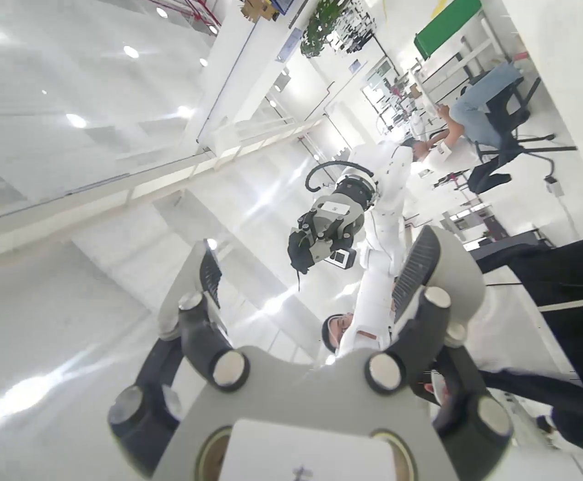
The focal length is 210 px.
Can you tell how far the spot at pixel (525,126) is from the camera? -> 75.1 inches, roughly.
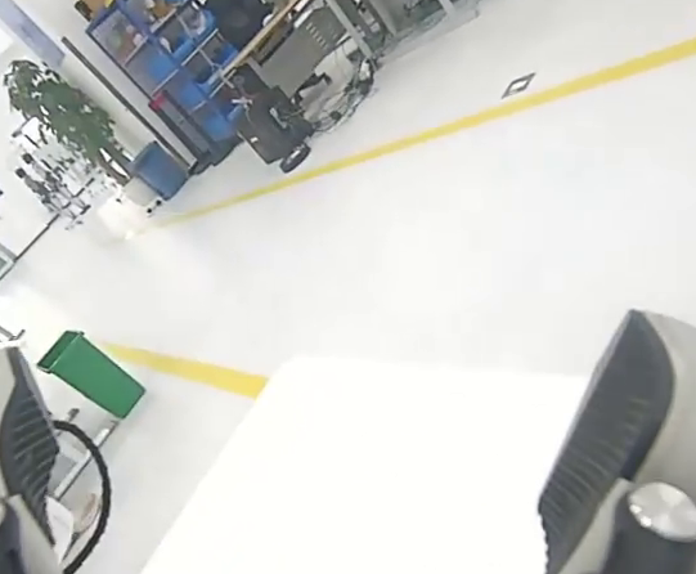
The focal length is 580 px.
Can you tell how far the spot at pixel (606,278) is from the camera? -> 60.0 inches, roughly.
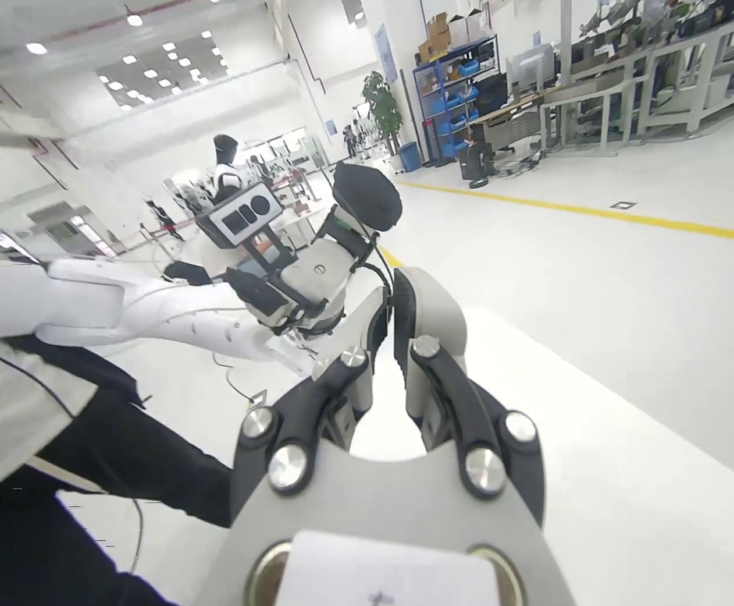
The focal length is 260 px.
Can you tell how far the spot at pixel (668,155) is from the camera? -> 81.6 inches, roughly.
